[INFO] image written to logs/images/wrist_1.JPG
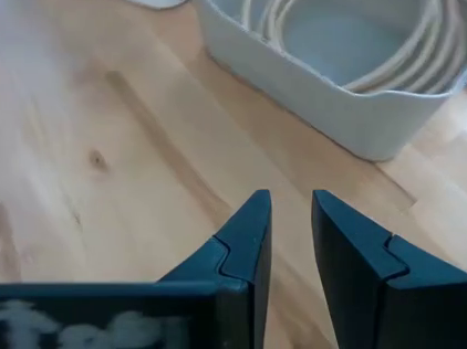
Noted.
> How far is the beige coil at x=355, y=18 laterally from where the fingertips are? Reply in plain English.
About 2.7 inches right.
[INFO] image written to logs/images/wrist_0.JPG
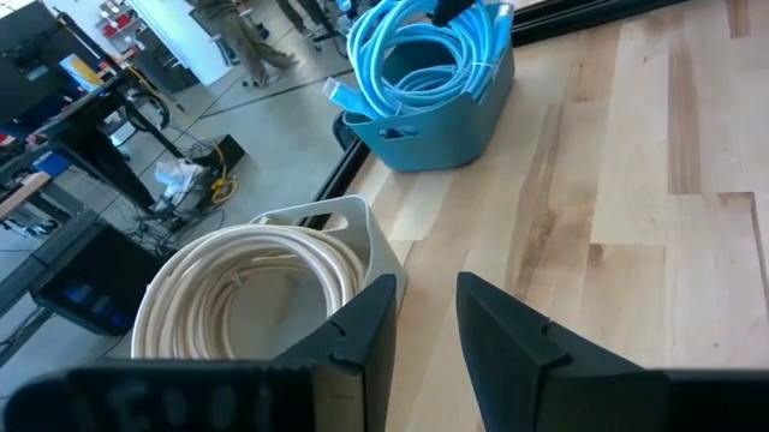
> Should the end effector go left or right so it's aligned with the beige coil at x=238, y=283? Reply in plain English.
Hmm, left.
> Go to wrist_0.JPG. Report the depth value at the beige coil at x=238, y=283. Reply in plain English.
Somewhere near 12.3 inches.
